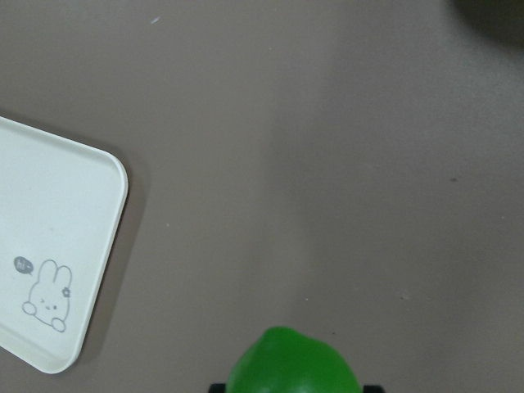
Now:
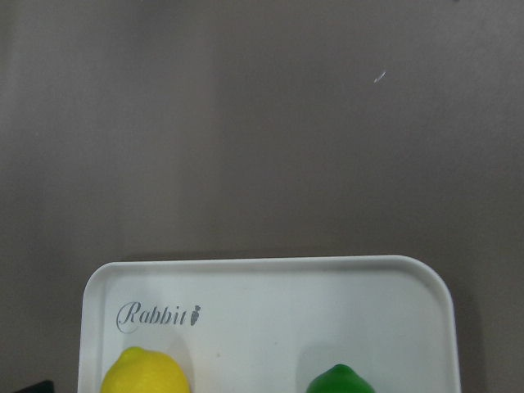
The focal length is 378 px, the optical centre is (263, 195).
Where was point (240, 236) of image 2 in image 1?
[34, 108]
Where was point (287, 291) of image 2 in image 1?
[47, 156]
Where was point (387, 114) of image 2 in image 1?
[149, 50]
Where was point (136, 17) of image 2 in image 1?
out of view
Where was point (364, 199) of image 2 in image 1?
[113, 108]
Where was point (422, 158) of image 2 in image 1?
[156, 91]
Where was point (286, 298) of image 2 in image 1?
[45, 161]
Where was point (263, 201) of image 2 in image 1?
[55, 87]
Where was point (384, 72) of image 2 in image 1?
[160, 16]
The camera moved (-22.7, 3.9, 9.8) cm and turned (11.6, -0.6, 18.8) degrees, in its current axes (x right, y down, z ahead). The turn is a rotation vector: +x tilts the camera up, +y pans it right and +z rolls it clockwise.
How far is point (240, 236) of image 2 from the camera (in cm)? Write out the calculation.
Match in image 1: (34, 108)
Lens distortion: small
Corrected for the turn = (34, 108) rotated by (-11.6, 0.6, -18.8) degrees = (37, 261)
Disparity in x = 37 - 240 = -203 px
Pixels from centre = 37 - 263 = -226 px
Depth = (focal length × move right - pixels from centre × move ahead) / disparity = (378 × (-22.7) - (-226) × 9.8) / (-203) = (-8580.6 - (-2214.8)) / (-203) = -6365.8 / (-203) = 31.4 cm
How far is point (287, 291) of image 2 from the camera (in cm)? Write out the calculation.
Match in image 1: (47, 156)
Lens distortion: small
Corrected for the turn = (47, 156) rotated by (-11.6, 0.6, -18.8) degrees = (60, 304)
Disparity in x = 60 - 287 = -227 px
Pixels from centre = 60 - 263 = -203 px
Depth = (focal length × move right - pixels from centre × move ahead) / disparity = (378 × (-22.7) - (-203) × 9.8) / (-227) = (-8580.6 - (-1989.4)) / (-227) = -6591.2 / (-227) = 29.0 cm
